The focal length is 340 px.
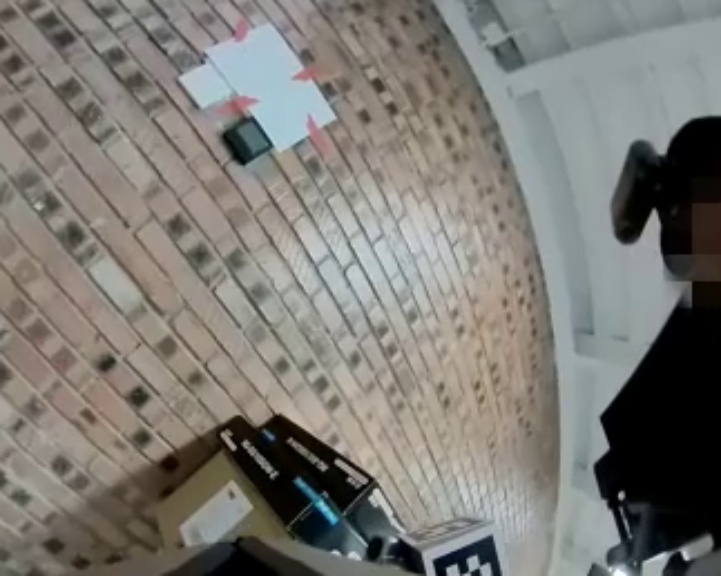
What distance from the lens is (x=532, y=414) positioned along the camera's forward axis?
176.6cm

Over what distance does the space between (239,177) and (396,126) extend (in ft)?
1.75

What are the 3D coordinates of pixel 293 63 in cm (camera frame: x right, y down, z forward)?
(-12.8, -57.3, 82.0)

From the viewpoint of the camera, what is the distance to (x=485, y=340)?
1.36 m

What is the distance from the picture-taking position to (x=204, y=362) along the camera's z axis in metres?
0.66

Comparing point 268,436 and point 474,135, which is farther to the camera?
point 474,135

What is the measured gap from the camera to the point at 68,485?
0.44 m

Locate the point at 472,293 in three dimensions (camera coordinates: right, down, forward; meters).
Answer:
(0.399, 0.012, 1.282)

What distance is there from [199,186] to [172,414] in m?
0.50

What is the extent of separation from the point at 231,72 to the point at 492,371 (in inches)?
53.43

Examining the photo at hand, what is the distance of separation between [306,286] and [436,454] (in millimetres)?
851

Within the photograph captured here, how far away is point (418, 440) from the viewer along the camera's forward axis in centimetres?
114.4

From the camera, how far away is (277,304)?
0.78 m

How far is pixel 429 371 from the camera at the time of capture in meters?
1.15

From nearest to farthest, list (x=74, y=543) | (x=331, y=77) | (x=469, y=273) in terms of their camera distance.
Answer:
1. (x=74, y=543)
2. (x=331, y=77)
3. (x=469, y=273)

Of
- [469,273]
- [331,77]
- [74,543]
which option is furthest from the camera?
[469,273]

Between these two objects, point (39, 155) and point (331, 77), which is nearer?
point (39, 155)

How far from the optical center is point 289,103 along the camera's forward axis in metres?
0.81

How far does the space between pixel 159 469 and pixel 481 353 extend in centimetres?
119.5

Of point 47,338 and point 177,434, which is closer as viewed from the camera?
point 47,338

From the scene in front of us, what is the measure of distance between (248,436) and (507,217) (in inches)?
50.97

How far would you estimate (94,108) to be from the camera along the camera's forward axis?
1.721 ft

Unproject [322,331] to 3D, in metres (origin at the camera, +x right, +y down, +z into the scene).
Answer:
(-0.093, 0.108, 0.863)
